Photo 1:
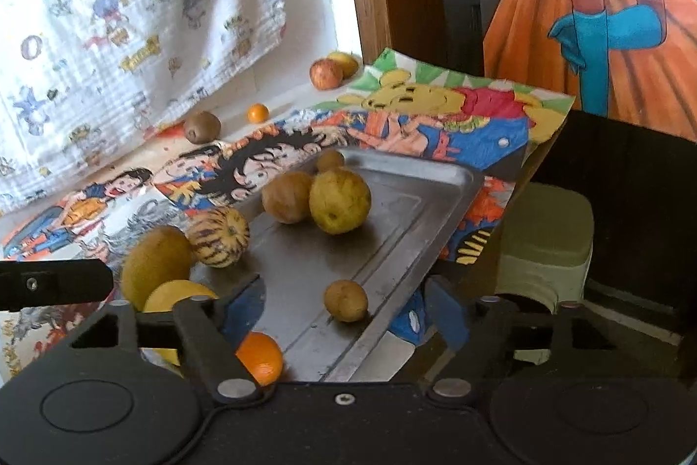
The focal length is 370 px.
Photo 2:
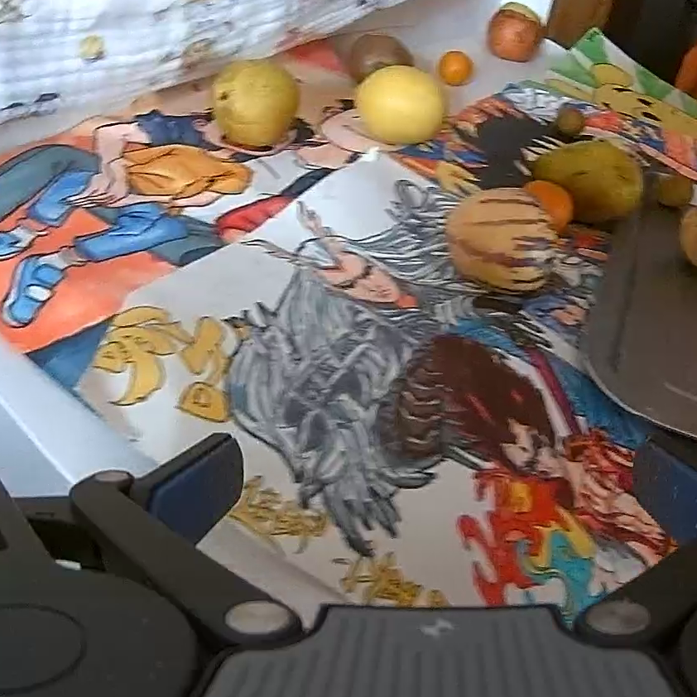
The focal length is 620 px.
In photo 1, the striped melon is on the left.
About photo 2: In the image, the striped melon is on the right.
